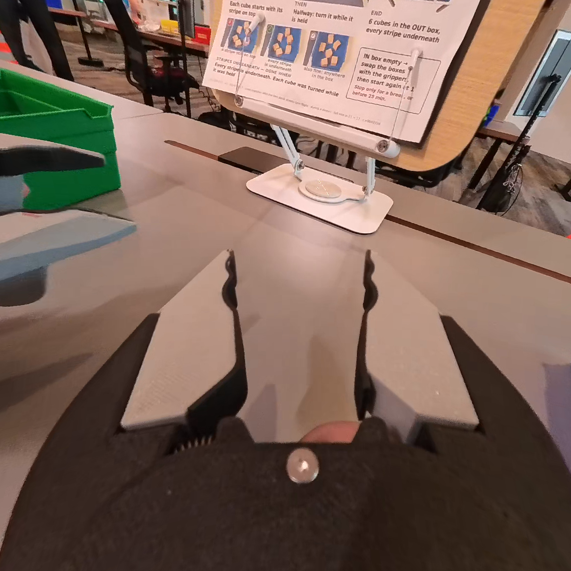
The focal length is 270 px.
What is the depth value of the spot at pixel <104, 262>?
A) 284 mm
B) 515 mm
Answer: A
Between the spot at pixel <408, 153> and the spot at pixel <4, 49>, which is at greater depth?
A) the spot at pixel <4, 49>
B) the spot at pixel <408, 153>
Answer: A
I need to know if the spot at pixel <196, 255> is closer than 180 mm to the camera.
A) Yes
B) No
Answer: B
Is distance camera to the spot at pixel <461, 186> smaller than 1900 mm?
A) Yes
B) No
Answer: B
